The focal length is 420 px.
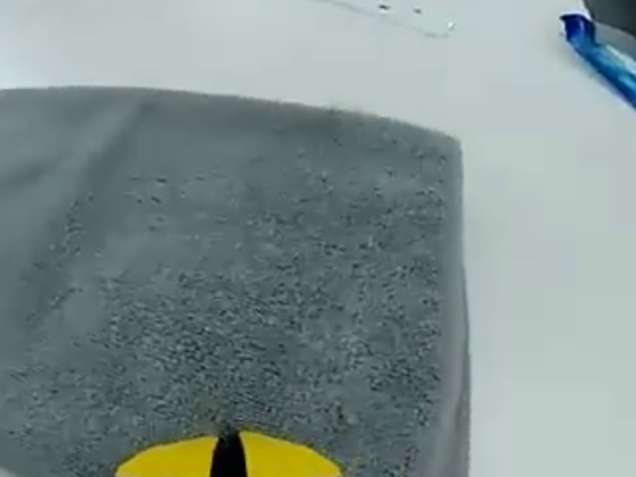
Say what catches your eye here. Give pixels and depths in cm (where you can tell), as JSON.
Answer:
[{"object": "blue packet", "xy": [625, 70]}, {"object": "towel", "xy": [195, 264], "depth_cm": 14.8}]

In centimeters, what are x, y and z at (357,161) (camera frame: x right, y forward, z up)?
(1.8, 18.5, 3.4)

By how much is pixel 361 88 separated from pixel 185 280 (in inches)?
6.55

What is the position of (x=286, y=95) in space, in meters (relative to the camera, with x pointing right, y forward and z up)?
(-0.016, 0.232, 0.082)

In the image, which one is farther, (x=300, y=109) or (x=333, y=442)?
(x=300, y=109)

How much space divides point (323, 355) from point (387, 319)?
0.026 meters

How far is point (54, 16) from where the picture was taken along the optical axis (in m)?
0.304

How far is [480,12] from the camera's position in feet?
1.248

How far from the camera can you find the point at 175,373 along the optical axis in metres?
0.125

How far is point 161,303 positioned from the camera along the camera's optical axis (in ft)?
0.450

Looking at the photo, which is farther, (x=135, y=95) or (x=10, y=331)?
(x=135, y=95)

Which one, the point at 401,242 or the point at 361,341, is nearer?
the point at 361,341

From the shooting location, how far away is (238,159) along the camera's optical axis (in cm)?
17.8

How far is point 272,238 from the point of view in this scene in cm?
15.8

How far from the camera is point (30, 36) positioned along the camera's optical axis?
279mm

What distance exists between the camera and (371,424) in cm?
12.3

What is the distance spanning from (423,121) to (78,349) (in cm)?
21.0

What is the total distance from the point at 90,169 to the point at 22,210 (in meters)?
0.038
